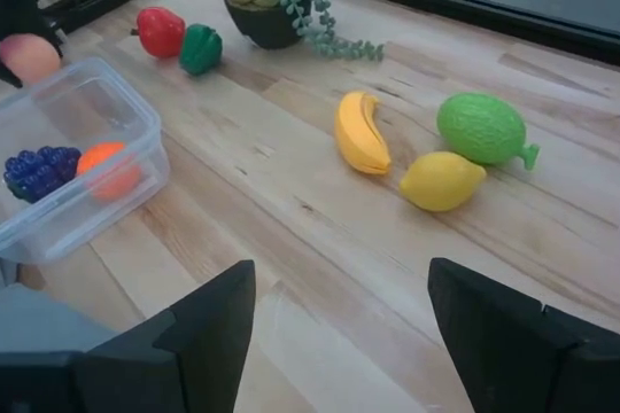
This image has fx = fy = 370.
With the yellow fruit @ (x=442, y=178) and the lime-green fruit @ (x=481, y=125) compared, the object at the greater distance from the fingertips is the lime-green fruit.
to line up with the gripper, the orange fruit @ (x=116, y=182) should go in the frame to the right.
